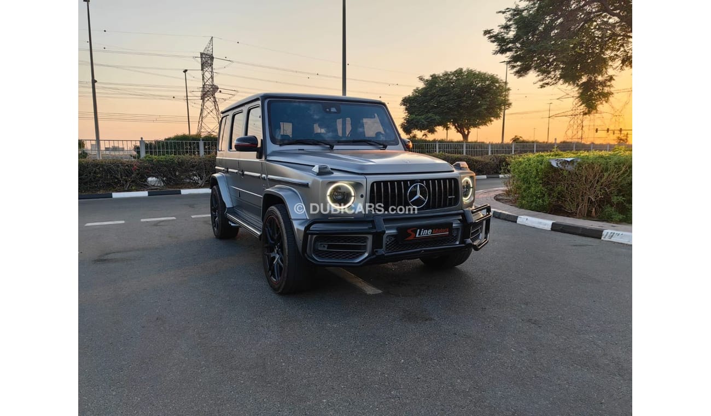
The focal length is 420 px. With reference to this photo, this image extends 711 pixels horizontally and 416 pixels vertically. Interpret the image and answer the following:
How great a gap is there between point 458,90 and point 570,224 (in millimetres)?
38867

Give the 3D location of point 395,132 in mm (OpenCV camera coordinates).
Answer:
(478, -901, 4996)

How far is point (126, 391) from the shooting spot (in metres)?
2.41

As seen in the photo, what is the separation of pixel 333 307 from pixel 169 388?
4.91ft

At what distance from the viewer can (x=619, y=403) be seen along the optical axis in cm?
230

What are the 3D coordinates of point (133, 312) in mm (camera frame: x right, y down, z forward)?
(-1879, 888, 3559)

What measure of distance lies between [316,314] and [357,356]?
2.53ft

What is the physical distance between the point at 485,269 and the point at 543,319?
1.36 meters

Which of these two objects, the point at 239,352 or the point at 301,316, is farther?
the point at 301,316

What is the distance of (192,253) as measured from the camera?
5500mm

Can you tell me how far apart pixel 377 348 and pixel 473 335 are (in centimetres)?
74

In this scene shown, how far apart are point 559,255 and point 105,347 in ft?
16.6

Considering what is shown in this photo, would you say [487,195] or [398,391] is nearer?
[398,391]

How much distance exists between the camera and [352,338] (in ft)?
10.0

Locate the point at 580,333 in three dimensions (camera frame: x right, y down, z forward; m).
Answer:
(1.69, 0.94, 3.15)

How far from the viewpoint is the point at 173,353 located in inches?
112

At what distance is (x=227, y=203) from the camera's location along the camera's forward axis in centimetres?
583

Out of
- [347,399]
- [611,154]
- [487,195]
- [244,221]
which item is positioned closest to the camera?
[347,399]

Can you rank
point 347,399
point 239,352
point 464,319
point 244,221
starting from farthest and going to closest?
1. point 244,221
2. point 464,319
3. point 239,352
4. point 347,399

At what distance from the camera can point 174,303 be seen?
12.3 feet

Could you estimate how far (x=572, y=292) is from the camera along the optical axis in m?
4.04

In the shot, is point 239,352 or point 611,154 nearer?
point 239,352

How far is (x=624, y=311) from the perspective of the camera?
3566mm
